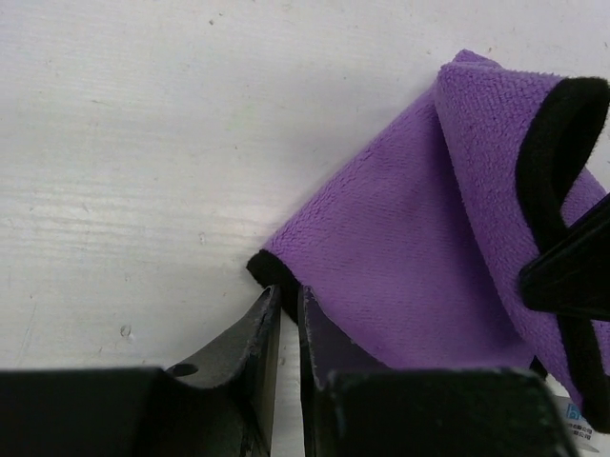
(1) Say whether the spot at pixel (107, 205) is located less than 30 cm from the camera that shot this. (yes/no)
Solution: yes
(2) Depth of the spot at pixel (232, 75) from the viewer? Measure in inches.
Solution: It's roughly 6.9 in from the lens.
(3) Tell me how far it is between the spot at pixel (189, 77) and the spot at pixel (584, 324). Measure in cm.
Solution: Looks like 18.3 cm.
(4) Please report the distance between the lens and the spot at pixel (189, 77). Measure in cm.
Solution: 16.8 cm.
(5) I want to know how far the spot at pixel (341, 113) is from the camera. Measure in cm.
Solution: Estimated at 18.8 cm.
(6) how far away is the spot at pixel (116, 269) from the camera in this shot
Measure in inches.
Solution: About 5.8 in from the camera.
